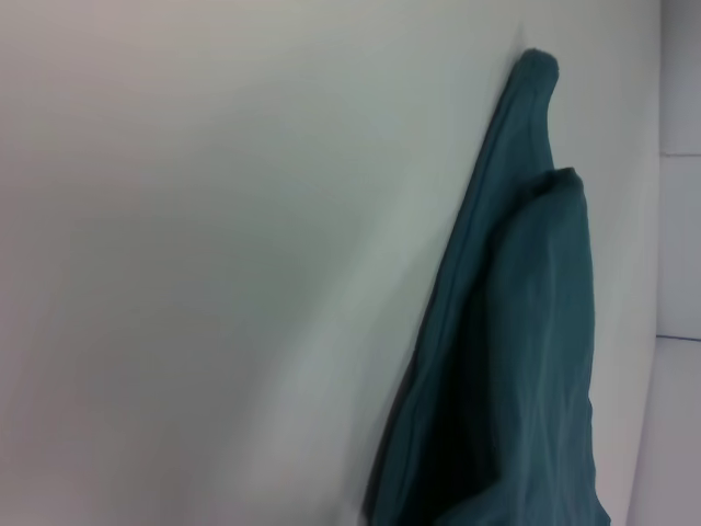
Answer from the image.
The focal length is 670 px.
Estimate depth: the spot at x=479, y=341. Give it in cm. Number only.
Answer: 23.5
Which of the spot at x=136, y=66 and the spot at x=360, y=233 is at the front, depth-wise?
Answer: spot at x=136, y=66
Tell me the distance from the camera to the spot at x=139, y=293. Give it in cm. Number only.
Answer: 11.0
Can you tell how far the spot at x=653, y=271 is from the camera in cm? Number only.
Answer: 101.2
